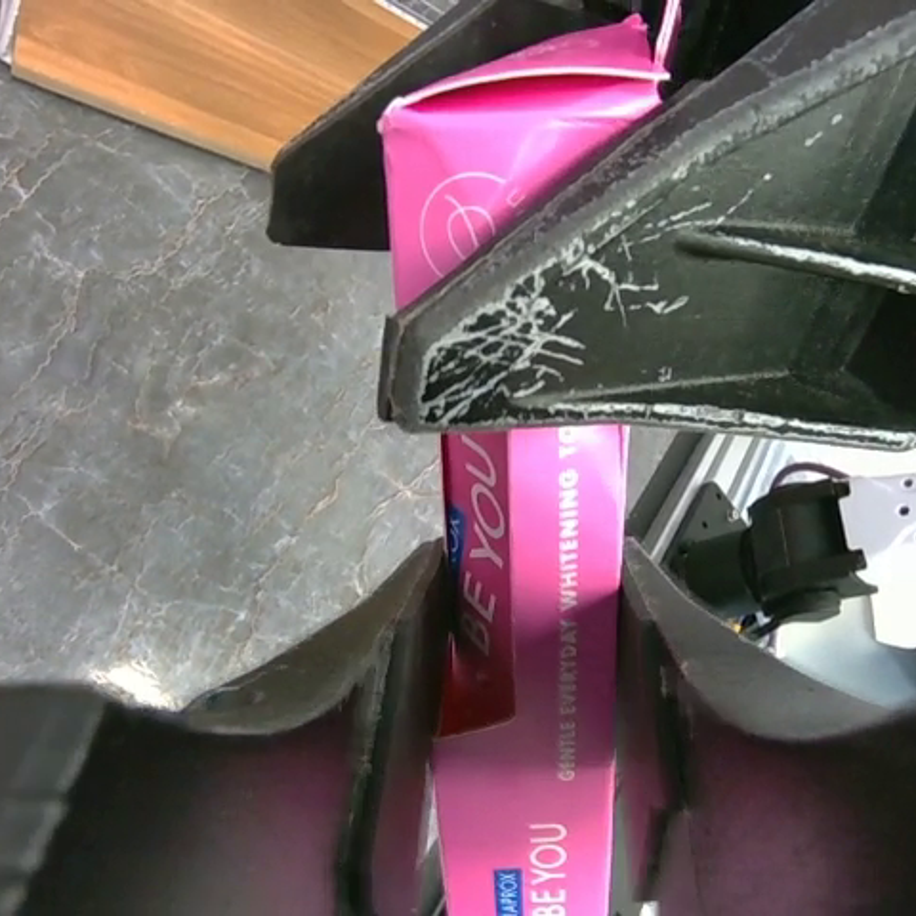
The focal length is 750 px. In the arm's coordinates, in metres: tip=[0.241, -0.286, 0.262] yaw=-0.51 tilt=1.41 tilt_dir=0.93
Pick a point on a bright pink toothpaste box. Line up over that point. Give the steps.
Bright pink toothpaste box: at (533, 632)
Where the gripper would land: (527, 553)
Offset right in the image ≈ -0.015 m
Offset up in the image ≈ -0.024 m
Image right, in the arm's axes = (cos(yaw), sin(yaw)) = (cos(-0.51), sin(-0.51)) = (0.873, -0.488)
Image up, in the arm's axes = (-sin(yaw), cos(yaw)) = (0.488, 0.873)
Move = offset right × image right + offset up × image up = -0.015 × (0.873, -0.488) + (-0.024) × (0.488, 0.873) = (-0.025, -0.014) m
Goal = tip + move = (0.241, -0.286) + (-0.025, -0.014) = (0.216, -0.300) m
Distance to move = √((-0.025)² + (-0.014)²) = 0.029 m
Lined up before moving (within 0.02 m)? 0.029 ≥ 0.02, so no
